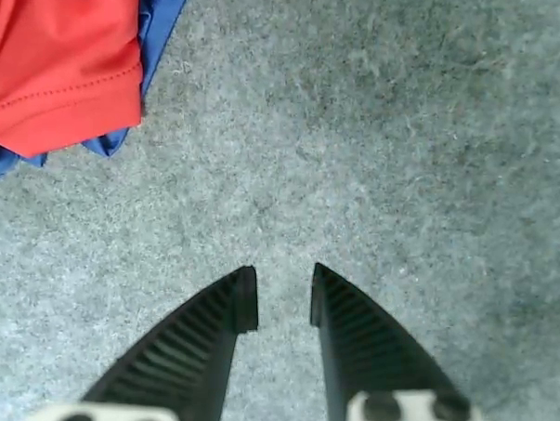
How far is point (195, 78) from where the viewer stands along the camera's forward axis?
160 mm

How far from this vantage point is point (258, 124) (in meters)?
0.17

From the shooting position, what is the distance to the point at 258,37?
0.16 metres

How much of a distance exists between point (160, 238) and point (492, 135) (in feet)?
0.48

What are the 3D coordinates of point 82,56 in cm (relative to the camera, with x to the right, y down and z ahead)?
(-6.7, -5.2, 14.3)

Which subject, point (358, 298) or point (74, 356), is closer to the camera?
point (358, 298)

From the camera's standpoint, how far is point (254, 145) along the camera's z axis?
169 millimetres

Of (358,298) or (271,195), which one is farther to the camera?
(271,195)

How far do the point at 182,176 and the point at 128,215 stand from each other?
0.03m

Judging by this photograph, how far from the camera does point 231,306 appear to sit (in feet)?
0.38

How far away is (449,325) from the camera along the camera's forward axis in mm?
208

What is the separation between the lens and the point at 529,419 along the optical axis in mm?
239

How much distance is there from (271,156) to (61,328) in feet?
0.43

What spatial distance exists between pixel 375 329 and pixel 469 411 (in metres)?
0.03

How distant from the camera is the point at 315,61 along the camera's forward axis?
16.0 cm

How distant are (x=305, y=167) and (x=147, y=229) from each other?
0.07m

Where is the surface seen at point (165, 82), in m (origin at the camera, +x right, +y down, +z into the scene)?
(-0.043, -0.049, 0.160)

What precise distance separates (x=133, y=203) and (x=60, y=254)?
42 millimetres

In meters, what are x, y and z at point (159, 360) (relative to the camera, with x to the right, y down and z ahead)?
(-0.026, 0.032, 0.091)

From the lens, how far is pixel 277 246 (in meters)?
0.19
